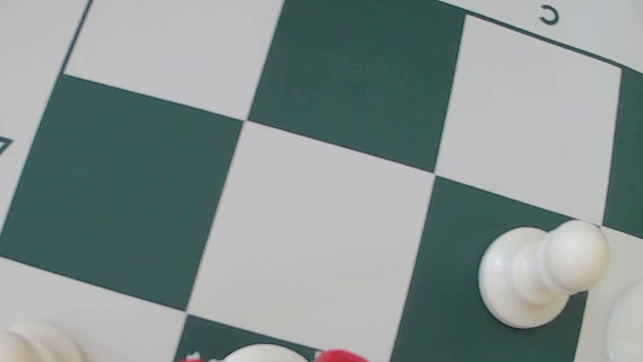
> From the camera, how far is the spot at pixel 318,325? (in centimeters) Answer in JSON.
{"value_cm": 14.8}
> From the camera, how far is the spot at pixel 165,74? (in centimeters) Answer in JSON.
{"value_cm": 15.7}
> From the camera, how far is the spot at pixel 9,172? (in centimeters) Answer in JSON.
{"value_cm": 14.8}
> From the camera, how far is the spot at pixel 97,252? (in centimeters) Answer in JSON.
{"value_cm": 14.6}
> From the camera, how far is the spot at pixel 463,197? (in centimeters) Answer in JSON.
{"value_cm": 15.8}
